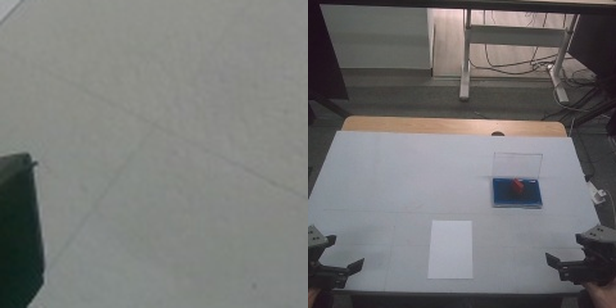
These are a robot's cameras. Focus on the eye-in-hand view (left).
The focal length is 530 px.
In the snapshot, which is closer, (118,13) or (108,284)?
(108,284)

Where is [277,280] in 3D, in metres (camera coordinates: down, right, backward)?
(0.042, 0.041, -0.172)

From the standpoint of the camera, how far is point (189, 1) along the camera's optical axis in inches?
9.58

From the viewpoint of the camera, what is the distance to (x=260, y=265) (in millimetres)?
176

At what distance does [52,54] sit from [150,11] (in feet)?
0.16

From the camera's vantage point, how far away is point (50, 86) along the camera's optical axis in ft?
0.79

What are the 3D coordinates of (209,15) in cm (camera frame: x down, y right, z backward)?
(-6.2, 2.5, -23.6)

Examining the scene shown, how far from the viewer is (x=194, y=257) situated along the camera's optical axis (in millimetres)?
184

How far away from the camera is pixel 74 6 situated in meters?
0.26

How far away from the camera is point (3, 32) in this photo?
26.4 centimetres

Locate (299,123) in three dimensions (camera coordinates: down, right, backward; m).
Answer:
(-0.012, 0.056, -0.198)

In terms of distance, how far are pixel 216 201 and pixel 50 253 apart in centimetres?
6.2

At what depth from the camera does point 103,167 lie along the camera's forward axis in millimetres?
212

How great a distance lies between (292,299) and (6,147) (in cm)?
13.1

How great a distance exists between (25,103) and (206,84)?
0.08m

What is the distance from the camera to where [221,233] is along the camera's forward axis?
0.19m

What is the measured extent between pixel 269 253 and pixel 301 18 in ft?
0.35

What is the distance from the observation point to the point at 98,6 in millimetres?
257

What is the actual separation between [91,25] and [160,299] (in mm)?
132
